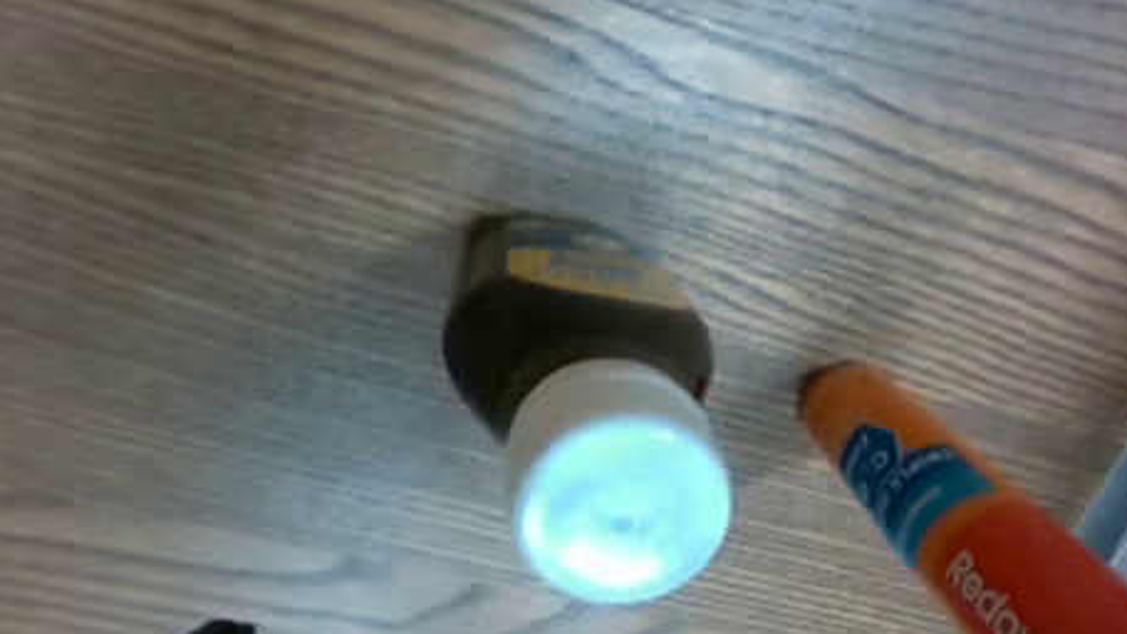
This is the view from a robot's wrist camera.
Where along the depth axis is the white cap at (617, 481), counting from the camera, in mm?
103 millimeters

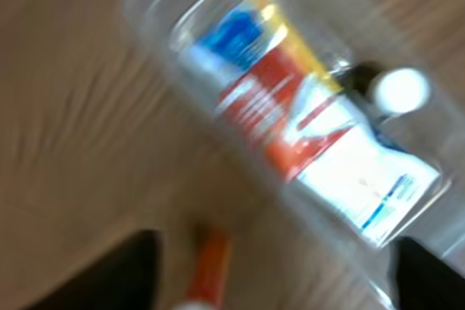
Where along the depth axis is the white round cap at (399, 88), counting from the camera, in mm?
252 millimeters

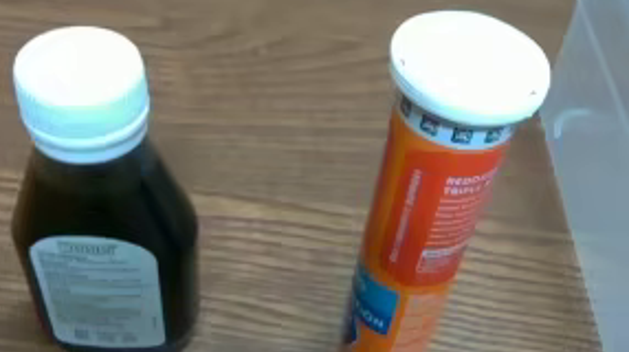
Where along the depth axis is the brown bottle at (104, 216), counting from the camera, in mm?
186 millimeters

